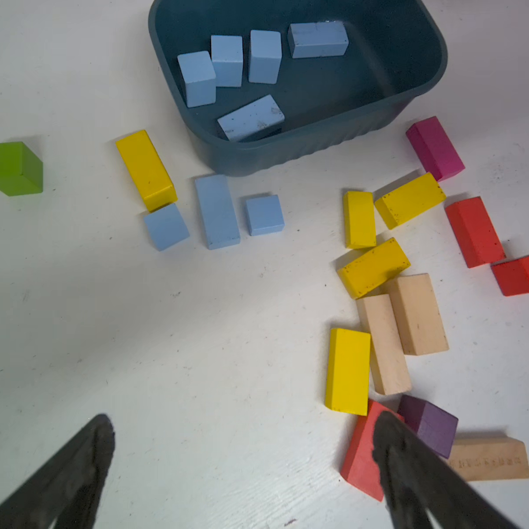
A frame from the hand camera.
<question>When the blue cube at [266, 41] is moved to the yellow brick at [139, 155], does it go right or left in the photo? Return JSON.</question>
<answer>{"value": "left"}</answer>
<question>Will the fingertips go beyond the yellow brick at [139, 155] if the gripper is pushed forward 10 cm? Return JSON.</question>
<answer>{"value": false}</answer>
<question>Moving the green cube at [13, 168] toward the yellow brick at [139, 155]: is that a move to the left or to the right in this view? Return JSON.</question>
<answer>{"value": "right"}</answer>
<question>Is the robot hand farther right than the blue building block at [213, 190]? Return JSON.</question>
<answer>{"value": true}</answer>
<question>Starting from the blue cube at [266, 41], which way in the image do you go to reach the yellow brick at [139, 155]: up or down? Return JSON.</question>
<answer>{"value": "down"}</answer>
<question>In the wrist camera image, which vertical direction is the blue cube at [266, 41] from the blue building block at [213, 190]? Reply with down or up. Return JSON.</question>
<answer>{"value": "up"}</answer>
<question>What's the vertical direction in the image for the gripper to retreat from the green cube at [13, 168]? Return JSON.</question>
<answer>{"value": "down"}</answer>
